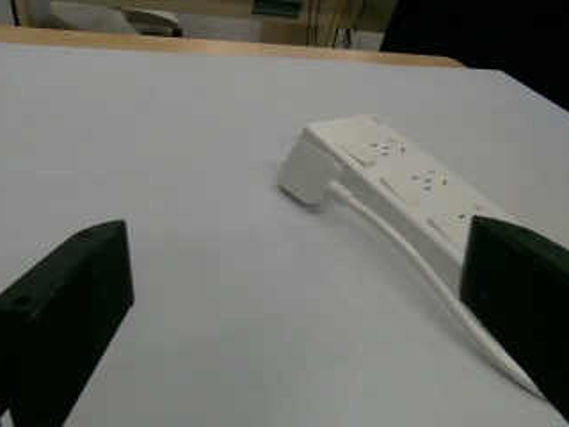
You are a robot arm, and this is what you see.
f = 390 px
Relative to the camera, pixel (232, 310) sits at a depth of 198 mm.
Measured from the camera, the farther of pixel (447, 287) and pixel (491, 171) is pixel (491, 171).
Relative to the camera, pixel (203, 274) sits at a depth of 210 mm.
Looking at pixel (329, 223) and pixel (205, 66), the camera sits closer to pixel (329, 223).
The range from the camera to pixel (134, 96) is 325 mm.
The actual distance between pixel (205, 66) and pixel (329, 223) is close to 239 mm.
